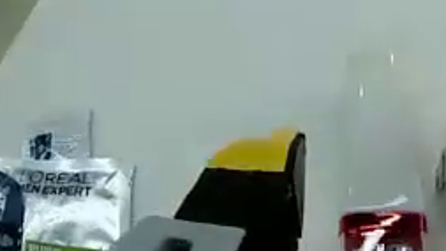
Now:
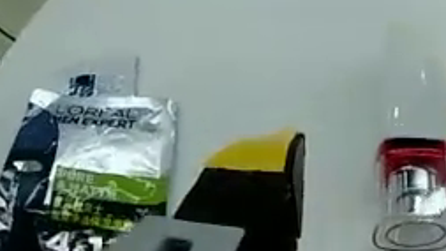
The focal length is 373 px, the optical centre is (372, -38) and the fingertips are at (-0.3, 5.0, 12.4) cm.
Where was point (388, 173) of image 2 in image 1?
out of view
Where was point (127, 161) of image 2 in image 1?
[88, 232]
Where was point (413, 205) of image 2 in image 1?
out of view
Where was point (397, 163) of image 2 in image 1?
[358, 241]
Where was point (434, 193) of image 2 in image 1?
out of view
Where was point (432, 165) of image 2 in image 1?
[396, 238]
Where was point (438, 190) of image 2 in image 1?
out of view
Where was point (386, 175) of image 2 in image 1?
out of view
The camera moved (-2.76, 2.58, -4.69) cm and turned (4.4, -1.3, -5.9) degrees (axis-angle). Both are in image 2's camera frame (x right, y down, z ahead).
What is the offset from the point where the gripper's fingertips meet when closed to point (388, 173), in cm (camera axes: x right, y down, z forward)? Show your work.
Same point in image 1: out of view, so can't triangulate
Depth ~ 15.6 cm
Right of the camera ~ 0.8 cm
Down from the camera ~ 10.0 cm
Offset = (right, down, depth) - fingertips = (0.8, 10.0, 15.6) - (-0.3, 5.0, 12.4) = (1.1, 5.0, 3.2) cm
Between the fingers? no
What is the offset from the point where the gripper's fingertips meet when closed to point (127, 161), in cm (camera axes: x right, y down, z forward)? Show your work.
Same point in image 1: (88, 232)
Lens distortion: too large to triangulate
Depth ~ 15.4 cm
Right of the camera ~ -13.8 cm
Down from the camera ~ 11.2 cm
Offset = (right, down, depth) - fingertips = (-13.8, 11.2, 15.4) - (-0.3, 5.0, 12.4) = (-13.5, 6.2, 3.0) cm
Between the fingers? no
